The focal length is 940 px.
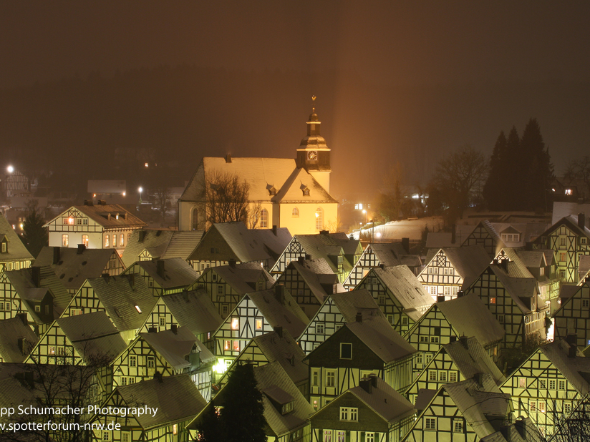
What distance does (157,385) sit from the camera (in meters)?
38.9

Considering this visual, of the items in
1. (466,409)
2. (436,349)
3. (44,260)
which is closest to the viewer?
(466,409)

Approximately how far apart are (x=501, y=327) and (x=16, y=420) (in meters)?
25.4

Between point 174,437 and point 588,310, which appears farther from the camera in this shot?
point 588,310

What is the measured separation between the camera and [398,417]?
37396 mm

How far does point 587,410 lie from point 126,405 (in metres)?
17.7

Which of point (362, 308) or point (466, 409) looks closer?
point (466, 409)

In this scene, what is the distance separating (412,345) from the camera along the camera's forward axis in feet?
150

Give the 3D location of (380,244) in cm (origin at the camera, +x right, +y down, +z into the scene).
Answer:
(618, 168, 6752)

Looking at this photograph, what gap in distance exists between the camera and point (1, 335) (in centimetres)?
4861

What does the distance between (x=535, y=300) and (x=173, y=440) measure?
2354 cm

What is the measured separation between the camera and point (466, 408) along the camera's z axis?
35008mm

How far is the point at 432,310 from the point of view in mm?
45443

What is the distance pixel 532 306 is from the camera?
2034 inches

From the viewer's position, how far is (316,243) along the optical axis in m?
67.3

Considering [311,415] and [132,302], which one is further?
[132,302]

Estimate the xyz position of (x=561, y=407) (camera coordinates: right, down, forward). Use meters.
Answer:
(10.83, 7.57, 37.83)

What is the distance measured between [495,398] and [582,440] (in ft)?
37.1

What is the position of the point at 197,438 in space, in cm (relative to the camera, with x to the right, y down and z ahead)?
(-380, 854, 3677)

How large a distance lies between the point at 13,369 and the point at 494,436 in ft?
71.4

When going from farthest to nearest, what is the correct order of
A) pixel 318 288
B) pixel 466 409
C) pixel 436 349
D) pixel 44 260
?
pixel 44 260 > pixel 318 288 > pixel 436 349 > pixel 466 409

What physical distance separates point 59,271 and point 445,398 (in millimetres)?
37051

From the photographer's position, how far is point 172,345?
43805 millimetres
